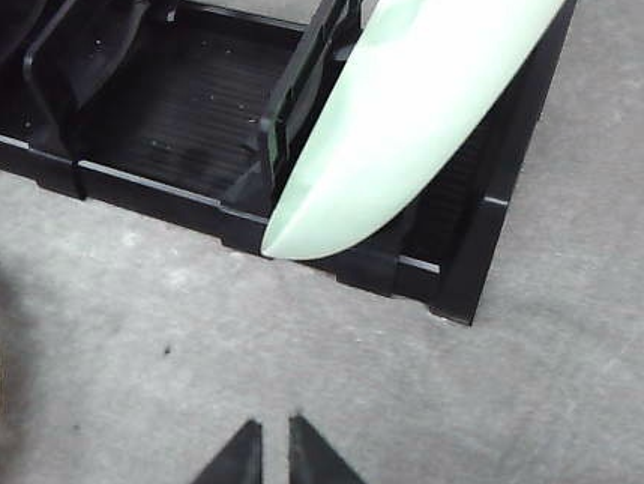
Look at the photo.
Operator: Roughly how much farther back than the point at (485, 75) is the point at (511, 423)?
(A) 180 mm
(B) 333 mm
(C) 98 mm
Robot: C
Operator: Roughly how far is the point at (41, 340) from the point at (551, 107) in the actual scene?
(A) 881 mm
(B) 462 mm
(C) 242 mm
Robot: C
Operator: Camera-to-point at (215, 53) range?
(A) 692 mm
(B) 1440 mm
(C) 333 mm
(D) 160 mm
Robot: C
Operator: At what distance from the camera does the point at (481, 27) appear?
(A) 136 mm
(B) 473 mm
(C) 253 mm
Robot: A
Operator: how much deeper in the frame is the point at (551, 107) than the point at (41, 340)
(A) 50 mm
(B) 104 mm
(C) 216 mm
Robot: A
